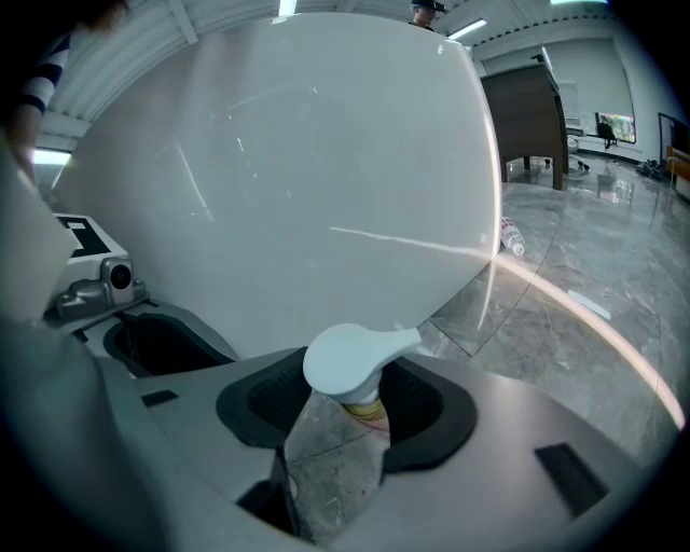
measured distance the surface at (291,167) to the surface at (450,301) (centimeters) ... 40.0
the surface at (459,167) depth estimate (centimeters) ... 21.9
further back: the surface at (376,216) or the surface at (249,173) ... surface at (376,216)
